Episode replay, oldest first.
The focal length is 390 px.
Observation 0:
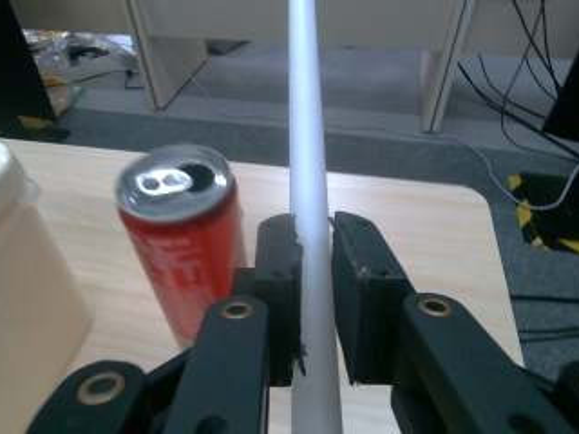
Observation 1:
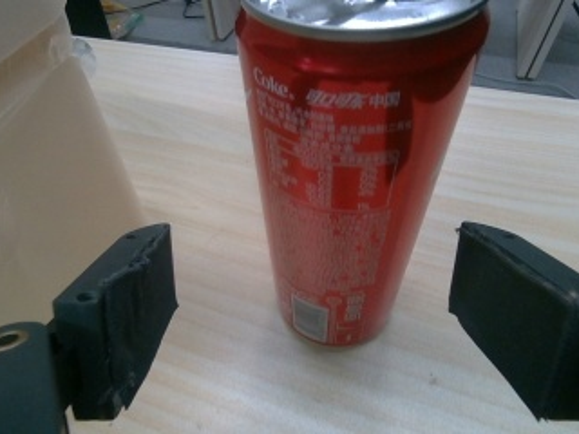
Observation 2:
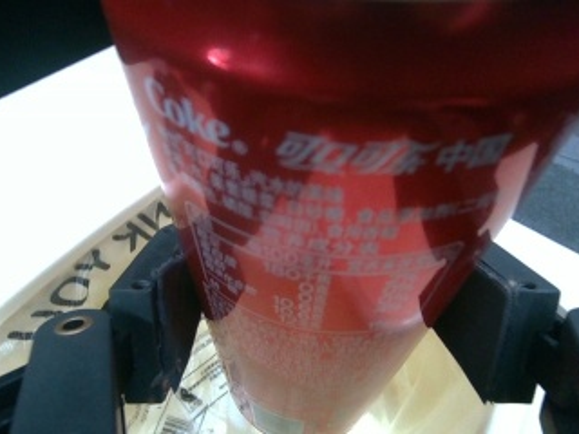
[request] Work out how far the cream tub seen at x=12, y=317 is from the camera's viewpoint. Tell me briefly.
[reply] Roughly 0.132 m from the viewpoint.
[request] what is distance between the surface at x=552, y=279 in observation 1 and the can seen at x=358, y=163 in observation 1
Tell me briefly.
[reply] I get 0.043 m.
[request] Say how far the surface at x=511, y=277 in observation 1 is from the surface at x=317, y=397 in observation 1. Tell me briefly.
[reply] They're about 0.115 m apart.
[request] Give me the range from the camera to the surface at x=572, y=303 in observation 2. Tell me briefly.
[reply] 0.313 m from the camera.
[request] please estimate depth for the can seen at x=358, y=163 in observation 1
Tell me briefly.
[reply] The camera is 0.090 m from the can seen at x=358, y=163 in observation 1.
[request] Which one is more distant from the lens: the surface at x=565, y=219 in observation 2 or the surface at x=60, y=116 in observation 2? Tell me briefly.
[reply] The surface at x=565, y=219 in observation 2 lies farther out.
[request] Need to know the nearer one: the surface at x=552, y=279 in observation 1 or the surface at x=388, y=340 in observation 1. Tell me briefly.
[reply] The surface at x=552, y=279 in observation 1 is the nearer one.
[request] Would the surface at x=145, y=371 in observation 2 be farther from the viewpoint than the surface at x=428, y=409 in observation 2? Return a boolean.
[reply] False
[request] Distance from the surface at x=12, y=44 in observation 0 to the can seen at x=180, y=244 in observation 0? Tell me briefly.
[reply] Roughly 1.508 m in a straight line.
